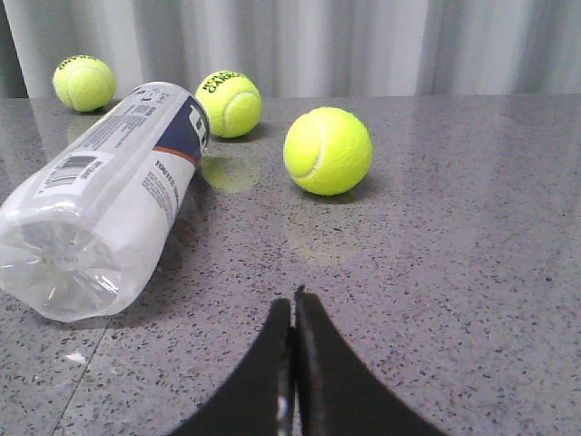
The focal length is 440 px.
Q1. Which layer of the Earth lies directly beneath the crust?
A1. The mantle lies directly beneath the crust.

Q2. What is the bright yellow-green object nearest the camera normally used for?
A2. It is normally used for playing tennis.

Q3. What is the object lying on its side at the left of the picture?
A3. It is a white bottle with a label.

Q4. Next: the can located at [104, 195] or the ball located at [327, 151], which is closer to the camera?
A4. the can

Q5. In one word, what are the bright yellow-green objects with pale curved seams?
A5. Balls

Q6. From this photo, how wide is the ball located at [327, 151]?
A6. roughly 0.065 m

